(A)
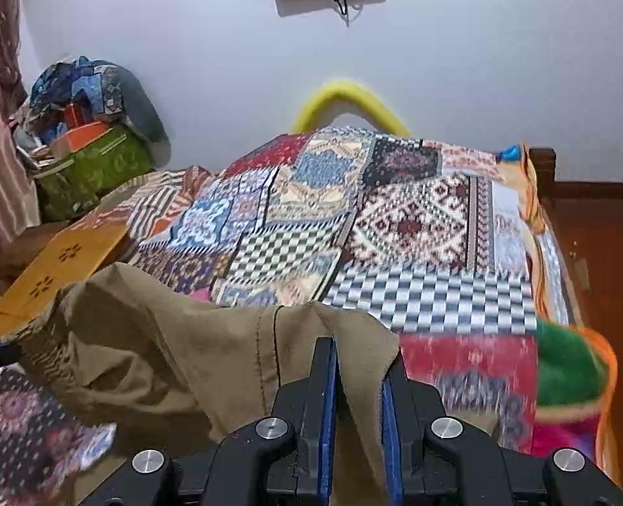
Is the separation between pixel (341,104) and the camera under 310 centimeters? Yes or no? yes
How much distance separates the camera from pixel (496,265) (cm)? 46.8
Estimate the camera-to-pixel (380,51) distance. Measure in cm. 135.2
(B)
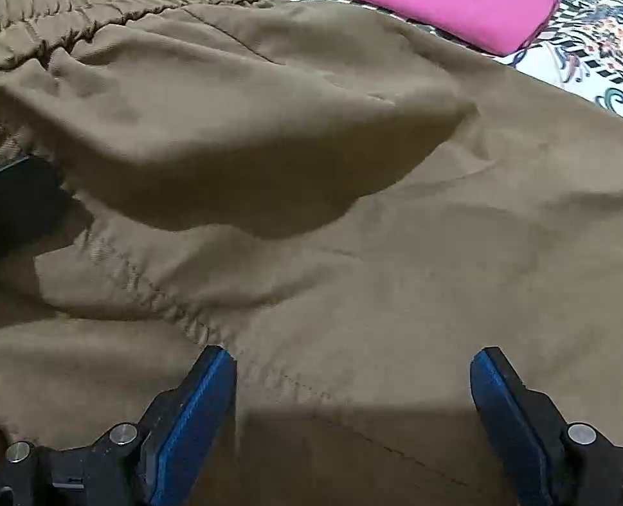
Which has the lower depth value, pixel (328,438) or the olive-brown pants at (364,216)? pixel (328,438)
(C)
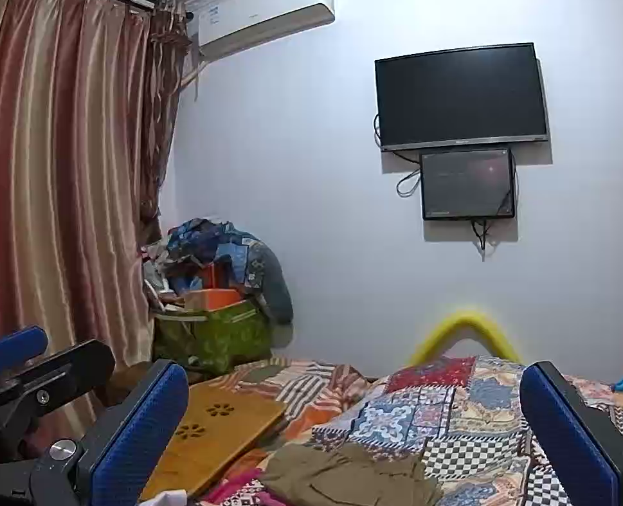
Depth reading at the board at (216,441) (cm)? 88.1
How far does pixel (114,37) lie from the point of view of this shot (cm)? 186.0
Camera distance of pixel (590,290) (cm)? 138.2
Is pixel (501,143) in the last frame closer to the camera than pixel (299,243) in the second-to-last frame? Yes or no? no
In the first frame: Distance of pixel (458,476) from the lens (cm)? 6.2
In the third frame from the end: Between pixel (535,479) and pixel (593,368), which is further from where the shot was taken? pixel (593,368)
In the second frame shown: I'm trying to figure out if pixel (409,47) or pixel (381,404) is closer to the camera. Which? pixel (381,404)
